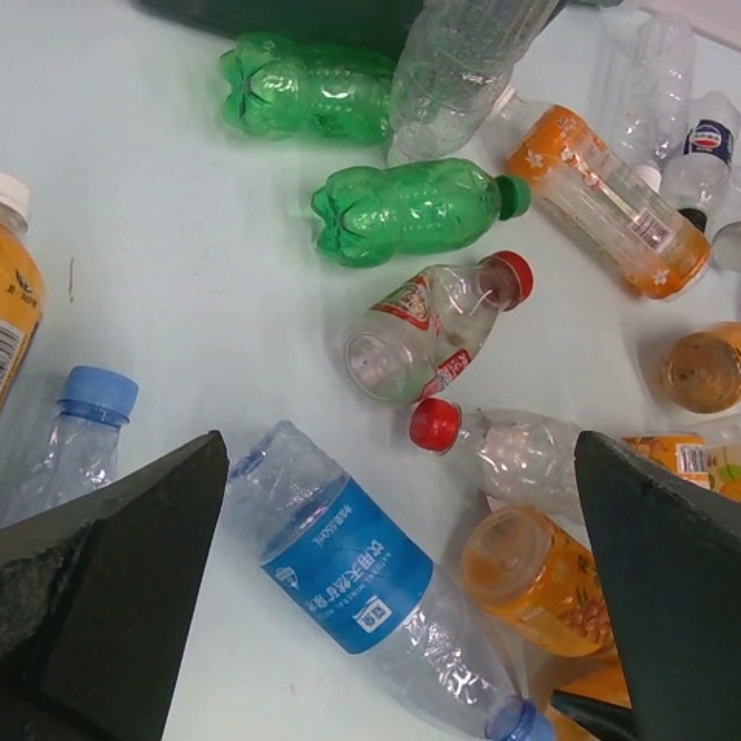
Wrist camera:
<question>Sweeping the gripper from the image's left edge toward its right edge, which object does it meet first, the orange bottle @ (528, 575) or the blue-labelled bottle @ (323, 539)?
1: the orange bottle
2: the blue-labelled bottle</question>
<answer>2</answer>
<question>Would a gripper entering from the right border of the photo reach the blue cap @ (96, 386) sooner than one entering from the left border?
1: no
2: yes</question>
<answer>1</answer>
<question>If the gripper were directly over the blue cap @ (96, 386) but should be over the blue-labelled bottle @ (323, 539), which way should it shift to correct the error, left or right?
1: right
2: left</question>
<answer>1</answer>
